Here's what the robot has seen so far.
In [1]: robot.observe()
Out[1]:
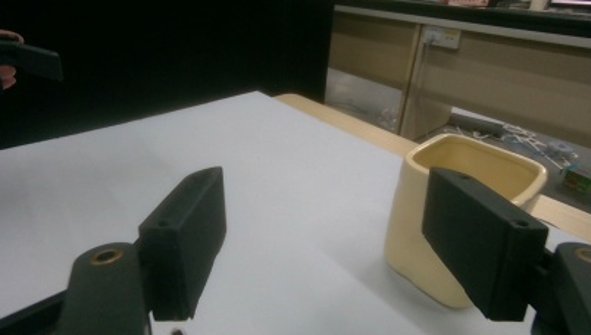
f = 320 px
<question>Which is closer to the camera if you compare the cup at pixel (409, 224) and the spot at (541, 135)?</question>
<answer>the cup at pixel (409, 224)</answer>
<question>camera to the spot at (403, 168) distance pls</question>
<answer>24.0 cm</answer>
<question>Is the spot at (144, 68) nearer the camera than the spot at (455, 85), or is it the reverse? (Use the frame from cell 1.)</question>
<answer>the spot at (144, 68)</answer>
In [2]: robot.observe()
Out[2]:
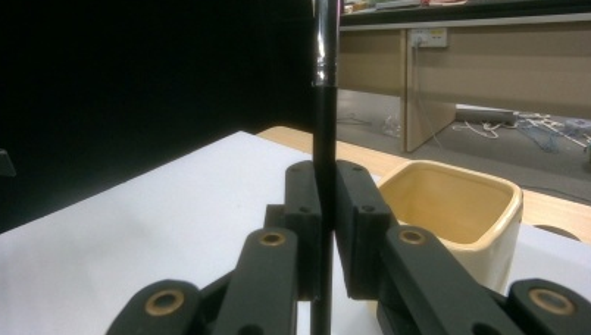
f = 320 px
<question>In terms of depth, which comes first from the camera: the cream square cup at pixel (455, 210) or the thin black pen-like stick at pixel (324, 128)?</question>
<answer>the thin black pen-like stick</answer>
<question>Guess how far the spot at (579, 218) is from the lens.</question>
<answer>34.5 cm</answer>
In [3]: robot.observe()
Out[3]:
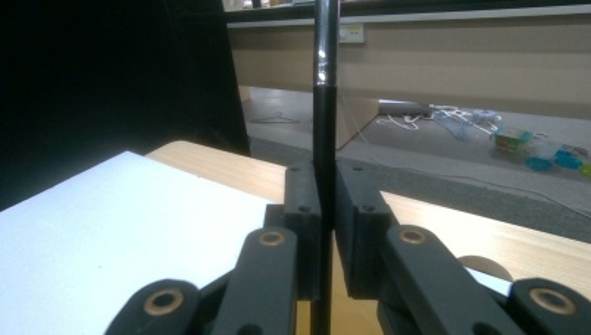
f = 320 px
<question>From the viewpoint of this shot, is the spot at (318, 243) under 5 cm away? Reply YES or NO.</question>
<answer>NO</answer>
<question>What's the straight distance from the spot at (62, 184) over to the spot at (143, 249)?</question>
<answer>23.6 cm</answer>
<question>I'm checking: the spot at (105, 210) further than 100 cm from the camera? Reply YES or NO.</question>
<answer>NO</answer>
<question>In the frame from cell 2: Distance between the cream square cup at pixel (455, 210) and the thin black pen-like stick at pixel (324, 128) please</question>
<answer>19.3 cm</answer>
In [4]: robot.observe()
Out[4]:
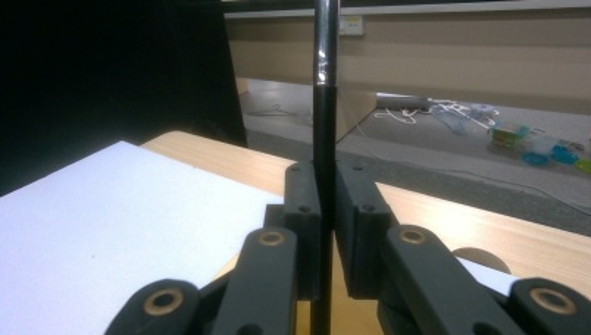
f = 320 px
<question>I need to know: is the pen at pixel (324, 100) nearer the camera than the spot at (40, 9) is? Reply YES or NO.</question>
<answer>YES</answer>
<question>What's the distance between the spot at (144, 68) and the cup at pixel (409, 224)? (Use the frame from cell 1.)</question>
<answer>98.6 cm</answer>
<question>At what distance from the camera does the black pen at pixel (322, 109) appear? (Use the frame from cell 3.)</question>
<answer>9.6 cm</answer>
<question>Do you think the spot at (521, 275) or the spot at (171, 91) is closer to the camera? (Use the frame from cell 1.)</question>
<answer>the spot at (521, 275)</answer>
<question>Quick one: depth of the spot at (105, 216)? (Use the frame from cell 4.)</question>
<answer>36.0 cm</answer>
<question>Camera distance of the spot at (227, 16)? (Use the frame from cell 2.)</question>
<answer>124.7 cm</answer>
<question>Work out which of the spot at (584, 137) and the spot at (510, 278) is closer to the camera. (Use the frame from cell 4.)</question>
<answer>the spot at (510, 278)</answer>
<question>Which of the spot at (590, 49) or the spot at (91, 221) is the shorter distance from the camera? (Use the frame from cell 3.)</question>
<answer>the spot at (91, 221)</answer>
